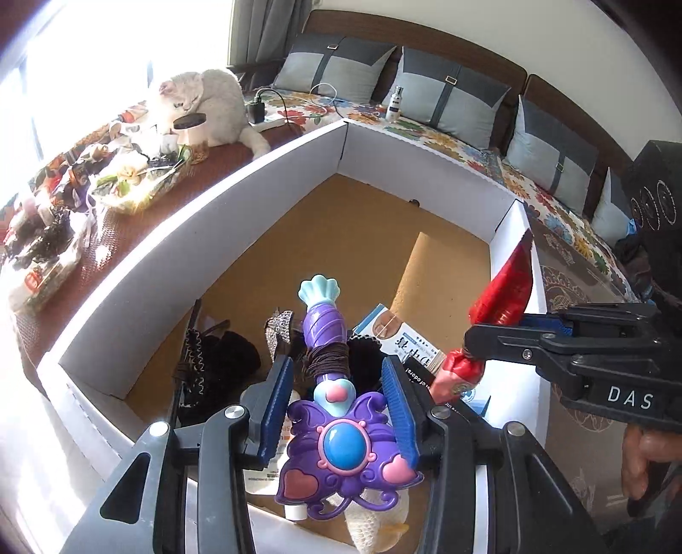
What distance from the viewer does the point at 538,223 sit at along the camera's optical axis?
0.50 m

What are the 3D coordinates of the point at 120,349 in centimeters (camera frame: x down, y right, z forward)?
(4.1, -16.3, 14.9)

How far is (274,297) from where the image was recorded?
25.3 cm

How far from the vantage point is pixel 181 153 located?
0.44 meters

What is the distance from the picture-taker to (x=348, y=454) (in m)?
0.09

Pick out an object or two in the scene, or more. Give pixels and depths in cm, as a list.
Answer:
- small carton [400, 337]: 21.5 cm
- white-walled box [179, 239]: 17.5 cm
- white cat [209, 102]: 44.2 cm
- purple toy wand [336, 409]: 10.2 cm
- small bottle [394, 105]: 84.5 cm
- packet [503, 298]: 10.7 cm

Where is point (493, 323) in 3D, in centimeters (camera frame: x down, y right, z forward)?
(1.3, 7.6, 10.8)

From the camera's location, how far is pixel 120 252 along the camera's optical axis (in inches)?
12.60

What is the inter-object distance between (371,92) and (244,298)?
1331 millimetres

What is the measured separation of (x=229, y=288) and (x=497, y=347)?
234 millimetres

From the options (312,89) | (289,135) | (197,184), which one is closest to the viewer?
(197,184)

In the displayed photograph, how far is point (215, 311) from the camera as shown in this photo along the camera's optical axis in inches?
9.09

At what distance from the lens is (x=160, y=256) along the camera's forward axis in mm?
162

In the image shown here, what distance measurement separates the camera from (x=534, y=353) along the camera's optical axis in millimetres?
83

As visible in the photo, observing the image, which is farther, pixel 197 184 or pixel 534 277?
pixel 197 184

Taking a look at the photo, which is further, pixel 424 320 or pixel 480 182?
pixel 480 182

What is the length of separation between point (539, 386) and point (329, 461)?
154mm

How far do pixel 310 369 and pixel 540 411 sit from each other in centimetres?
15.6
